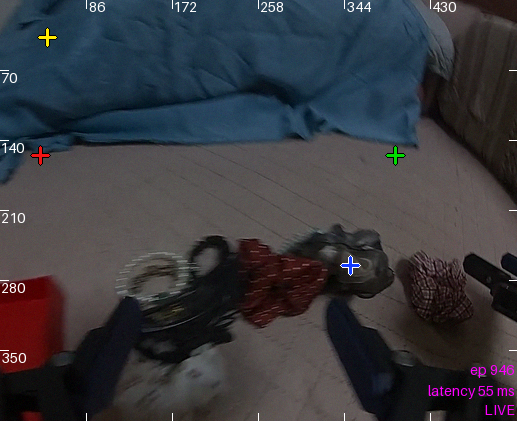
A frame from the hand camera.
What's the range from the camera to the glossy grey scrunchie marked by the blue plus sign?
212 millimetres.
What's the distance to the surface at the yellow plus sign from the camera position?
369 millimetres.
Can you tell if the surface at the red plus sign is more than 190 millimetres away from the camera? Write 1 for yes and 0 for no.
1
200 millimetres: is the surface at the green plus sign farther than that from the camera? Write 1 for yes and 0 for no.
1
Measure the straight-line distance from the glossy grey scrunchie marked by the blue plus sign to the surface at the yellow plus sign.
651 millimetres.
